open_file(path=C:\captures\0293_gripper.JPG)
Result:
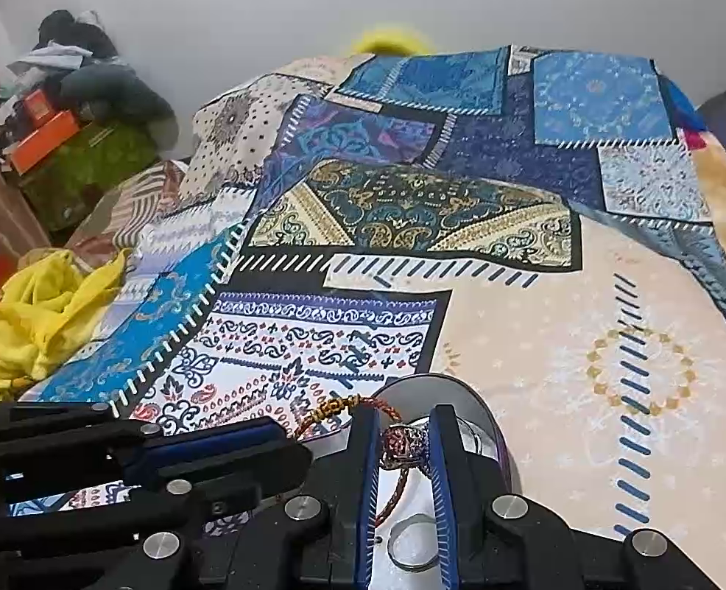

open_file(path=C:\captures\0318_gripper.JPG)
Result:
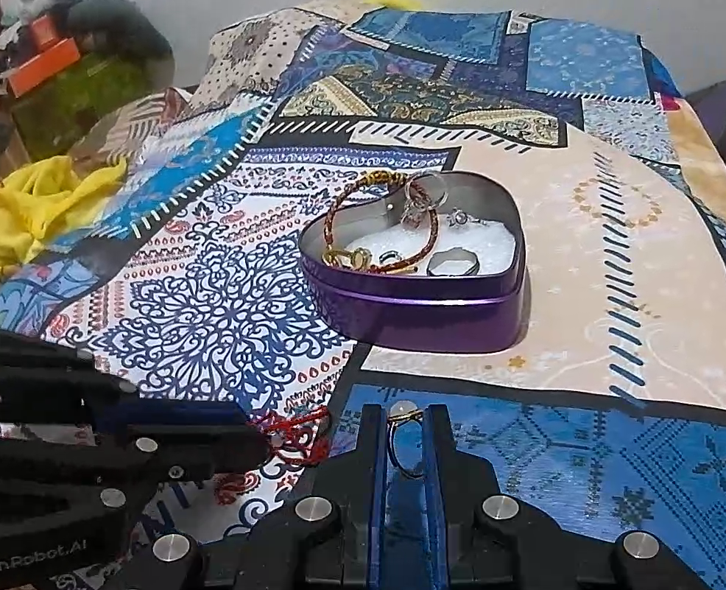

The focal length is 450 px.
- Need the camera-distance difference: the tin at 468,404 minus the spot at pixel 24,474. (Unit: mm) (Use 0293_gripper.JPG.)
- Around 62 mm deeper.
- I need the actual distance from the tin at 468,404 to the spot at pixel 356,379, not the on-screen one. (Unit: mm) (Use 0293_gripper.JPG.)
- Close to 82 mm.
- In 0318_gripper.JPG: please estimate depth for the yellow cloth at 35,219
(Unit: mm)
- It's 551 mm away.
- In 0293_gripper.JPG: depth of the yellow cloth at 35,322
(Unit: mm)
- The yellow cloth at 35,322 sits about 554 mm away.
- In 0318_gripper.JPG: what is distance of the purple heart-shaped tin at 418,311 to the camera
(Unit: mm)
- 166 mm, roughly.
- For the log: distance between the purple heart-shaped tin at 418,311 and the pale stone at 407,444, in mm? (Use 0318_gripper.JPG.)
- roughly 48 mm
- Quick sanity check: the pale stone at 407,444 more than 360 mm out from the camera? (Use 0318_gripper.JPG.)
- No.
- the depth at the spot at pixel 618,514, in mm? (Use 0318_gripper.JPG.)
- Its depth is about 104 mm.
